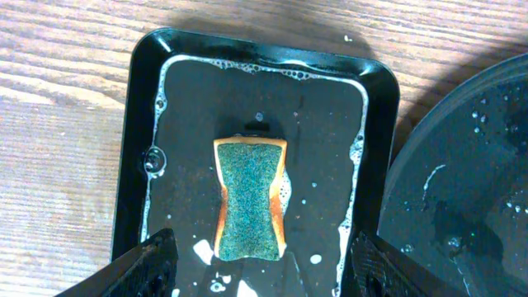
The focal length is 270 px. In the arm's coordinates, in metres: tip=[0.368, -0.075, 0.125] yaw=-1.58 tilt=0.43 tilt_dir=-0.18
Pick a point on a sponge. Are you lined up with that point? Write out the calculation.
Sponge: pixel (250, 198)
Spot straight below the gripper: (253, 192)
Offset right in the image ≈ -0.002 m
Offset up in the image ≈ -0.004 m
Image right, in the arm's axes = (cos(yaw), sin(yaw)) = (cos(-1.58), sin(-1.58)) = (-0.009, -1.000)
Image up, in the arm's axes = (-sin(yaw), cos(yaw)) = (1.000, -0.009)
Move = offset right × image right + offset up × image up = -0.002 × (-0.009, -1.000) + (-0.004) × (1.000, -0.009) = (-0.004, 0.002) m
New position = tip + move = (0.368, -0.075) + (-0.004, 0.002) = (0.364, -0.073) m
Length of the move = √((-0.004)² + 0.002²) = 0.004 m
Lined up (within 0.02 m)? 0.004 < 0.02, so yes
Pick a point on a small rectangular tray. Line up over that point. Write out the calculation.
Small rectangular tray: pixel (141, 124)
Spot straight below the gripper: (253, 192)
Offset right in the image ≈ -0.082 m
Offset up in the image ≈ 0.048 m
Image right, in the arm's axes = (cos(yaw), sin(yaw)) = (cos(-1.58), sin(-1.58)) = (-0.009, -1.000)
Image up, in the arm's axes = (-sin(yaw), cos(yaw)) = (1.000, -0.009)
Move = offset right × image right + offset up × image up = -0.082 × (-0.009, -1.000) + 0.048 × (1.000, -0.009) = (0.049, 0.082) m
New position = tip + move = (0.368, -0.075) + (0.049, 0.082) = (0.417, 0.007) m
Length of the move = √(0.049² + 0.082²) = 0.096 m
Lined up before moving (within 0.02 m)? 0.096 ≥ 0.02, so no
